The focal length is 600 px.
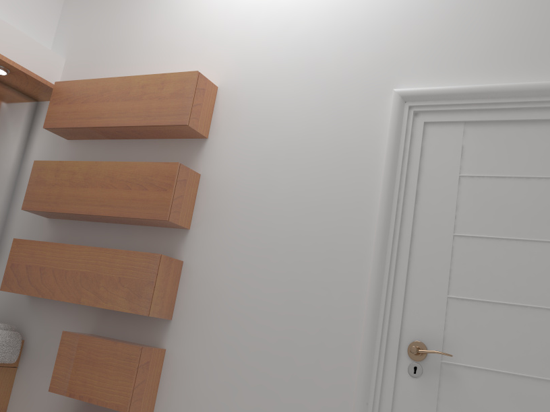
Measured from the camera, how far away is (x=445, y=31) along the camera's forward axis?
224cm

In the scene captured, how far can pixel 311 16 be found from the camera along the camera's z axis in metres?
2.54

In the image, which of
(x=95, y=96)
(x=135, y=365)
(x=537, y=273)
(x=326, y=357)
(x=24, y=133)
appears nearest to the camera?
(x=537, y=273)

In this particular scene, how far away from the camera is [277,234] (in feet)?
7.64

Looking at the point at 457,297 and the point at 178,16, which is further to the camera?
the point at 178,16

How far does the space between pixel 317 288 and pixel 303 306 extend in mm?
83

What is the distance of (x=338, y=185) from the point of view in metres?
2.27

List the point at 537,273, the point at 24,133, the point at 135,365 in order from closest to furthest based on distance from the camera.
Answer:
the point at 537,273
the point at 135,365
the point at 24,133

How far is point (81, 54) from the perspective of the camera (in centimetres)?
314

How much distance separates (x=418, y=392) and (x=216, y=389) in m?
0.76

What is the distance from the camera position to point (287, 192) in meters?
2.36

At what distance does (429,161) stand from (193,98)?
101cm

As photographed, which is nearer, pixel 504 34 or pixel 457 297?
pixel 457 297

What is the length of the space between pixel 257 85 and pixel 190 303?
3.17 feet

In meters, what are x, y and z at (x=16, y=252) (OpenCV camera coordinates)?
(-1.18, 0.21, 2.73)

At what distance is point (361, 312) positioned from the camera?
82.7 inches

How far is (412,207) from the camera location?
2.10 m

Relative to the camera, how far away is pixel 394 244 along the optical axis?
2084 millimetres

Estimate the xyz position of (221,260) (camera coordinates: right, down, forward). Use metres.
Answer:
(-0.22, 0.22, 2.41)

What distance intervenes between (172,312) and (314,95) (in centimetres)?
106

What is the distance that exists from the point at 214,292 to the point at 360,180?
728 millimetres

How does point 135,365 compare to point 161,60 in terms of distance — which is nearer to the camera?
point 135,365

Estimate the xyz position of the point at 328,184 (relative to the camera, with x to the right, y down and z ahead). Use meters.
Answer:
(0.20, -0.08, 2.29)
